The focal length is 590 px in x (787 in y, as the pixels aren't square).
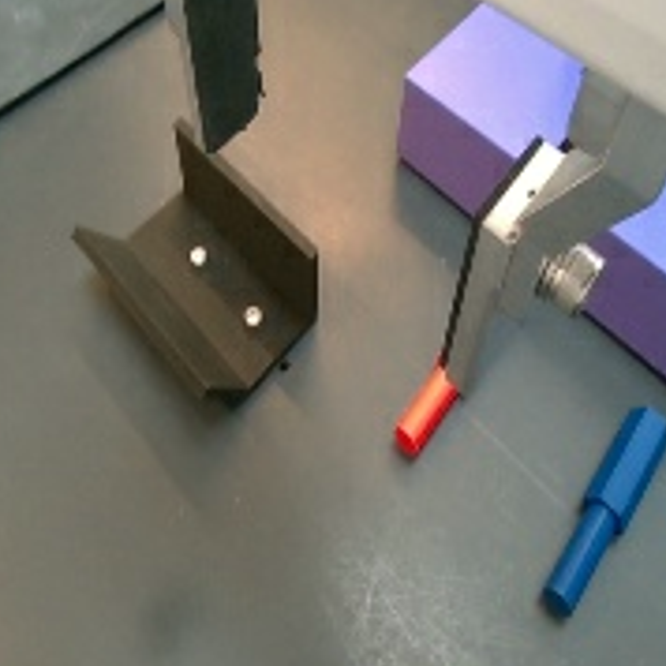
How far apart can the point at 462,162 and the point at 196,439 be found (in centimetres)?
21.2

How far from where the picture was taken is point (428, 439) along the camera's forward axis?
32.7 cm

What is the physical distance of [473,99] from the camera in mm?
374

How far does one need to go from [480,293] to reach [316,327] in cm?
24.1

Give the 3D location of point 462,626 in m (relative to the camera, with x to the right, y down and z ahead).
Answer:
(0.062, 0.107, 0.283)

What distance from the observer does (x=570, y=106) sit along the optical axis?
374 mm

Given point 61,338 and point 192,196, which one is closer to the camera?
point 61,338

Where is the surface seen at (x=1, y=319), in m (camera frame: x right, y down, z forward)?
(-0.205, -0.006, 0.349)

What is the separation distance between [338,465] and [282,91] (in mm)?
242

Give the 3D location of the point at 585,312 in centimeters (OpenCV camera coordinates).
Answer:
(15.7, -1.0, 37.1)

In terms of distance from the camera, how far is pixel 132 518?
298mm

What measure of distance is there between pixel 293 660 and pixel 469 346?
0.190 metres

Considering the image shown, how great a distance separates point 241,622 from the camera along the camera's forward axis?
27.9 centimetres

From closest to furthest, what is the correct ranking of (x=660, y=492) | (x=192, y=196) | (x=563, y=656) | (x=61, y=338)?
(x=563, y=656), (x=660, y=492), (x=61, y=338), (x=192, y=196)

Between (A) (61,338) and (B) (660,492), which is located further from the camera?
(A) (61,338)

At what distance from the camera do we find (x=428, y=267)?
1.251 ft

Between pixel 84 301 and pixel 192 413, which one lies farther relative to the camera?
pixel 84 301

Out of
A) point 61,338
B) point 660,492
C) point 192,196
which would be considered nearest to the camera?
point 660,492

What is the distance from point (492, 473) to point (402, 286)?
0.344ft

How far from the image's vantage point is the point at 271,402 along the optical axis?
33.3cm

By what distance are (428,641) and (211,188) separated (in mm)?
232

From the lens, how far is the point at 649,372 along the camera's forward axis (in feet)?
1.160

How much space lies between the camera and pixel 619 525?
294 mm
